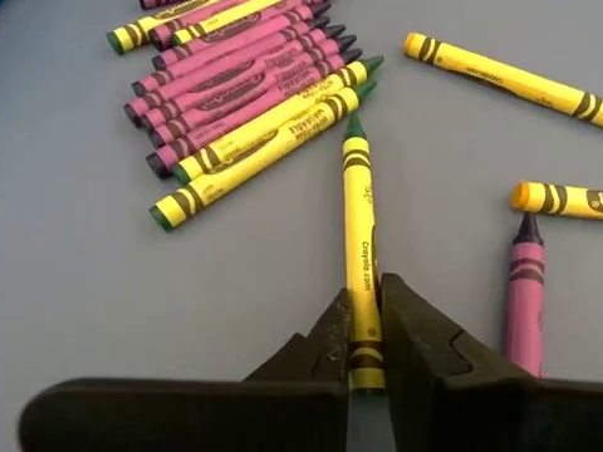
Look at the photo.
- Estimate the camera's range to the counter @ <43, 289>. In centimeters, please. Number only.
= 11.5
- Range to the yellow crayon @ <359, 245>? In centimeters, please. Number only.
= 11.0
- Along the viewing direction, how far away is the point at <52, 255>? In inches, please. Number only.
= 4.7
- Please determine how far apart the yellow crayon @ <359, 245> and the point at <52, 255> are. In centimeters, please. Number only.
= 9.0
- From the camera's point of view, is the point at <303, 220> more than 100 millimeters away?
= Yes
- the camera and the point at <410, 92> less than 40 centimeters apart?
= Yes
